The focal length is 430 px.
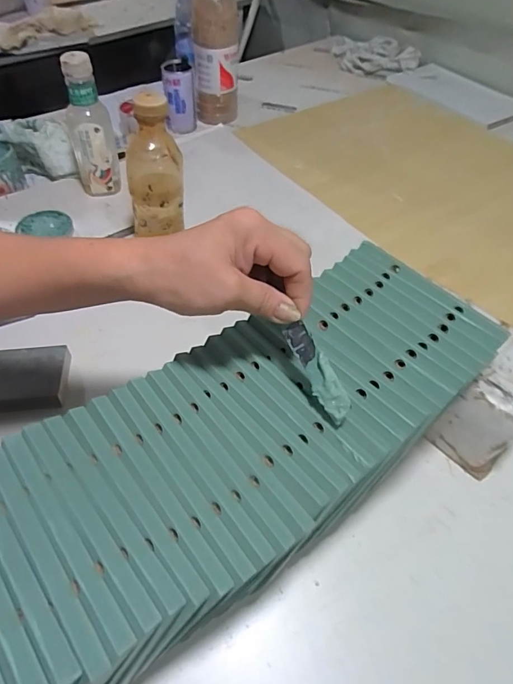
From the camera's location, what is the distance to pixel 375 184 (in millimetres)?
749

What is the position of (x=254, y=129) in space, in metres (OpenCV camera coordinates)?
(-0.011, -0.438, 0.861)

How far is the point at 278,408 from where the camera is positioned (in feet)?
1.015

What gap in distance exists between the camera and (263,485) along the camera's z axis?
27.9 cm

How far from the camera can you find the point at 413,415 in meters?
0.312

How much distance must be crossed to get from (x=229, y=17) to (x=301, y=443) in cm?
83.1

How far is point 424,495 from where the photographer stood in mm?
434

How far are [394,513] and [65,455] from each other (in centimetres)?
30.4

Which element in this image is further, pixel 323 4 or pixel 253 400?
pixel 323 4

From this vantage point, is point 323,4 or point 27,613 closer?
point 27,613

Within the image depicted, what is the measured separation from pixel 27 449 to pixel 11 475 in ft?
0.059

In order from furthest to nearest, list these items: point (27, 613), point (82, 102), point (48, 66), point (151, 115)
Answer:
point (48, 66), point (82, 102), point (151, 115), point (27, 613)

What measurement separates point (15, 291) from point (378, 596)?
0.375 m

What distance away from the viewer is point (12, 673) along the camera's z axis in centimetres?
21.1

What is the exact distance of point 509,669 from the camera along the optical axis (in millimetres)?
359

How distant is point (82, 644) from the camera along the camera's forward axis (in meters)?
0.221

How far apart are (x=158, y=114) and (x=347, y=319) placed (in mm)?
323

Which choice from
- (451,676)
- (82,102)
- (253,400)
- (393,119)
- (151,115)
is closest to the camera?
(253,400)

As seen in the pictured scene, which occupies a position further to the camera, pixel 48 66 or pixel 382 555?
pixel 48 66

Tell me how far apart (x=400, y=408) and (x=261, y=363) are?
0.103 meters

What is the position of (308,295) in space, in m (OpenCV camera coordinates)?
(0.031, -0.032, 0.284)

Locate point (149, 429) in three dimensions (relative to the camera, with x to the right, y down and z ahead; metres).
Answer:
(-0.075, 0.058, 0.289)

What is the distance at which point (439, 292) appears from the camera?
0.388 metres
